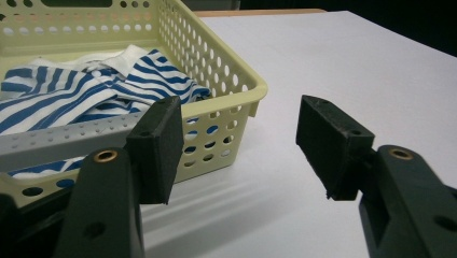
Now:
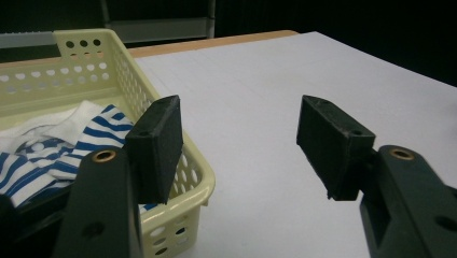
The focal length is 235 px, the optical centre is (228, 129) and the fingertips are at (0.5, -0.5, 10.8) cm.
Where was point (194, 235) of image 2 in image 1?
[236, 151]
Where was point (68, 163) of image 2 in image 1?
[124, 87]
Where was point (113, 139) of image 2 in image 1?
[159, 76]
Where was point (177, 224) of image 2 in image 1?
[227, 128]
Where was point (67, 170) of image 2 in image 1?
[123, 91]
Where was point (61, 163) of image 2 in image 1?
[118, 86]
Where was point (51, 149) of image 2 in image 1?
[106, 78]
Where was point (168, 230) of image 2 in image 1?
[219, 133]
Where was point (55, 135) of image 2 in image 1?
[111, 65]
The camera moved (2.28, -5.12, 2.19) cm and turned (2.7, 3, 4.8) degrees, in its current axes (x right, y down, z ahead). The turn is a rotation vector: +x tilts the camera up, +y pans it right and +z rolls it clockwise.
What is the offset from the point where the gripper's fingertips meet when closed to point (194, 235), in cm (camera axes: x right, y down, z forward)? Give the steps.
In image 1: (236, 151)
Lens distortion: small
Corrected for the turn = (236, 151) rotated by (-2.7, -3, -4.8) degrees = (226, 162)
Disparity in y = 162 − 235 = -73 px
Pixels from centre = 162 − 129 = 33 px
Depth = (focal length × move down − pixels from centre × move ahead) ÷ disparity = (235 × (-5.12) − 33 × 2.19) ÷ (-73) = (-1203.2 − 72.27) ÷ (-73) = -1275.47 ÷ (-73) = 17.5 cm
Right of the camera ≈ -2.6 cm
Down from the camera ≈ 8.0 cm
From the fingertips = (right, down, depth) − fingertips = (-2.6, 8.0, 17.5) − (0.5, -0.5, 10.8) = (-3.1, 8.5, 6.7) cm
Is that point where the fingertips would close? no
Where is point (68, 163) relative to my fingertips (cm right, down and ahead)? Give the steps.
In image 1: (124, 87)
Lens distortion: small
Corrected for the turn = (124, 87) rotated by (-2.7, -3, -4.8) degrees = (107, 107)
Disparity in y = 107 − 163 = -56 px
Pixels from centre = 107 − 129 = -22 px
Depth = (focal length × move down − pixels from centre × move ahead) ÷ disparity = (235 × (-5.12) − (-22) × 2.19) ÷ (-56) = (-1203.2 − (-48.18)) ÷ (-56) = -1155.02 ÷ (-56) = 20.6 cm
Right of the camera ≈ -14.3 cm
Down from the camera ≈ 3.1 cm
From the fingertips = (right, down, depth) − fingertips = (-14.3, 3.1, 20.6) − (0.5, -0.5, 10.8) = (-14.8, 3.6, 9.8) cm
Is that point where the fingertips would close? no
